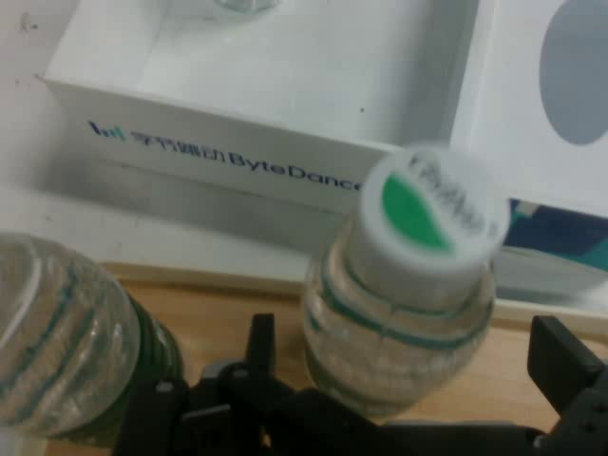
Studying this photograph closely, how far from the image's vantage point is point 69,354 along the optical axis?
0.530 ft

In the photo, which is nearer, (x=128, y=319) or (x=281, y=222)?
(x=128, y=319)

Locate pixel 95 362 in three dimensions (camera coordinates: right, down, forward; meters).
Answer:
(-0.062, 0.040, 0.172)

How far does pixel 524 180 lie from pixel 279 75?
0.171 meters

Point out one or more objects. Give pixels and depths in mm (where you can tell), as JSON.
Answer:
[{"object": "upright green-labelled water bottle", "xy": [404, 313]}, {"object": "white open box", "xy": [285, 85], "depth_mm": 352}, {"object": "wooden tray", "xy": [237, 299], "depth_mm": 307}]

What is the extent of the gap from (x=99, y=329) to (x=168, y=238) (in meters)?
0.151

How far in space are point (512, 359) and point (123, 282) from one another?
0.207 metres

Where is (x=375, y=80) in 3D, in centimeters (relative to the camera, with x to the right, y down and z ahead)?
(4.3, -9.0, 35.2)

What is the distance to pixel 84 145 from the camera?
0.342 metres

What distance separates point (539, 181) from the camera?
0.245 metres

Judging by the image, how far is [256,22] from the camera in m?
0.369

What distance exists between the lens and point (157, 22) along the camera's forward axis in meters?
0.362

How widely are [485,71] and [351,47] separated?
0.117 meters

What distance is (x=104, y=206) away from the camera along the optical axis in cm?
32.9

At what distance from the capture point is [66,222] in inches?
12.82

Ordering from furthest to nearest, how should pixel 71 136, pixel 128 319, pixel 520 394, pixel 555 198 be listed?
pixel 71 136
pixel 520 394
pixel 555 198
pixel 128 319

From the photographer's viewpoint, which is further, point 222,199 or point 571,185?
point 222,199

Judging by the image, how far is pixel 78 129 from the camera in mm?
310
